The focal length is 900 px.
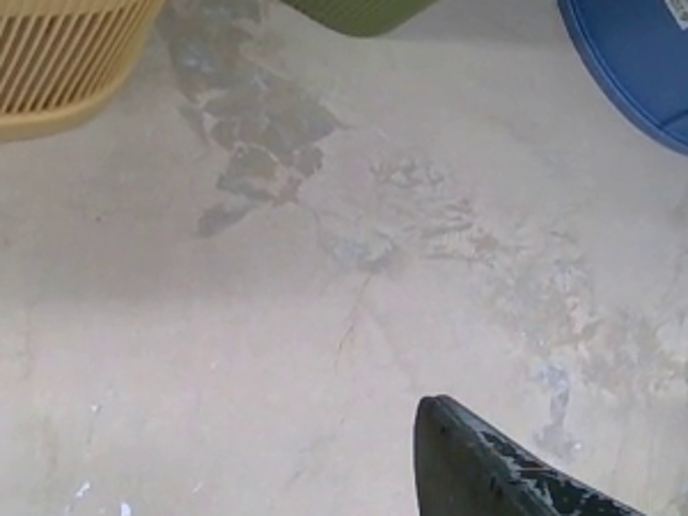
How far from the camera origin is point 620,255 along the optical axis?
619 mm

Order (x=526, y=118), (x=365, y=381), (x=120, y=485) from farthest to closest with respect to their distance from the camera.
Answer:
(x=526, y=118)
(x=365, y=381)
(x=120, y=485)

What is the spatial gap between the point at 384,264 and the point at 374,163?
0.061m

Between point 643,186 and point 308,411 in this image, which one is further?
point 643,186

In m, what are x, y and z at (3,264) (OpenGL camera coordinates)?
(-0.154, -0.003, -0.390)

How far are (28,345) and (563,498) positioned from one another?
0.331 meters

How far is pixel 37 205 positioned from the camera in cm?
40.6

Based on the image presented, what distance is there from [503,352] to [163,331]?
0.216 metres

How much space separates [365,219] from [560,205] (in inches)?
6.23

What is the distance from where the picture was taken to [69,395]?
1.289 ft

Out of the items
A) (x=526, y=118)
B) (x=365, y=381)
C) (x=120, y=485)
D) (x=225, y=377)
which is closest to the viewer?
(x=120, y=485)

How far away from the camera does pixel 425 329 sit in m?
0.513

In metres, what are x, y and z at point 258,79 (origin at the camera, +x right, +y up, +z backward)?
(-0.048, 0.099, -0.493)

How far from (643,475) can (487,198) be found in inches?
7.86

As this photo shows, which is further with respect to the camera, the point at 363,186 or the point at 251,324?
the point at 363,186

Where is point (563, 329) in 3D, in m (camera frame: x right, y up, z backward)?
(0.135, -0.044, -0.573)

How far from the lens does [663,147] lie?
0.676 m

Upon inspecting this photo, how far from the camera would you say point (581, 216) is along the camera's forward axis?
0.609 m

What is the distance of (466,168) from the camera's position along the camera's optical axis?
563mm

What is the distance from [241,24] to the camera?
497mm

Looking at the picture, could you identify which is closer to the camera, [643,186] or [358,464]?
[358,464]

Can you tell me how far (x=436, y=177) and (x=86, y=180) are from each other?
219mm

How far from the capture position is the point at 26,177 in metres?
0.406
